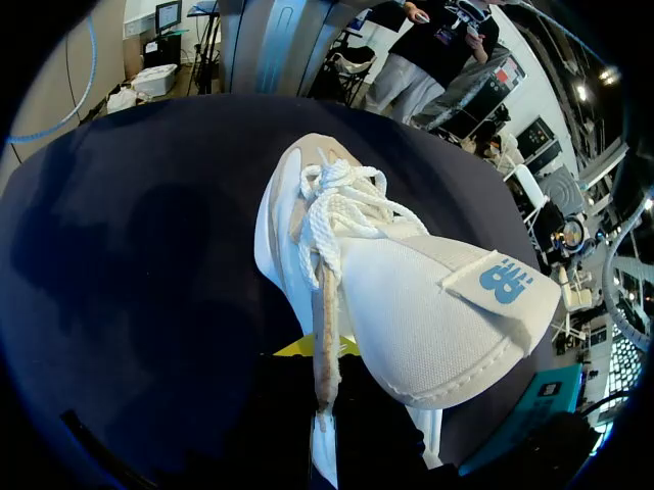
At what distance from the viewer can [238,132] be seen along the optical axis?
23.5cm

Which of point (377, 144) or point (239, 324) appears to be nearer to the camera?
point (239, 324)

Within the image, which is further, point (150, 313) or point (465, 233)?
point (465, 233)

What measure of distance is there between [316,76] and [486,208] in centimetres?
67.7

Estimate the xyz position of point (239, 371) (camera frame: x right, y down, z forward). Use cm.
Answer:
(-6.7, 9.6, 14.2)

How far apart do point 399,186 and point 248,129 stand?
0.223m

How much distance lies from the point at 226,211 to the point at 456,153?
1.779 ft

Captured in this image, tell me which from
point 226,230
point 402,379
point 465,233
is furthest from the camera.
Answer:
point 465,233

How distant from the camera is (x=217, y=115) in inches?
9.33

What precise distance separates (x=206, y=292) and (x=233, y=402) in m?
0.094

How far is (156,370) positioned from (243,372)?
0.078 meters

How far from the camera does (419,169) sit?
32.8cm

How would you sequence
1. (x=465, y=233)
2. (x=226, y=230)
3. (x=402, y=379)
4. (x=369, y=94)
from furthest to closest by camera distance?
(x=369, y=94), (x=465, y=233), (x=226, y=230), (x=402, y=379)

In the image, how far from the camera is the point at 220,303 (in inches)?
6.23

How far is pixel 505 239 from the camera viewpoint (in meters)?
0.374

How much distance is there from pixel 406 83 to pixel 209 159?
1.209m

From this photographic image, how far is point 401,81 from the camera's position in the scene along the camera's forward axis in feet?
2.822

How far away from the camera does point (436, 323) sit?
61mm

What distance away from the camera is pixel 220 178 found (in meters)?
0.202

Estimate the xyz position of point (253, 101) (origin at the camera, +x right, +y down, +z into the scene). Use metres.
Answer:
(-0.113, -0.238, 0.272)

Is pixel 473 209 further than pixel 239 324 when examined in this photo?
Yes

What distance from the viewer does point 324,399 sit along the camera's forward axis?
6.8 centimetres

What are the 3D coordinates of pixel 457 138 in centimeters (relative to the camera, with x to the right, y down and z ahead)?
(182.0, -154.2, 227.0)
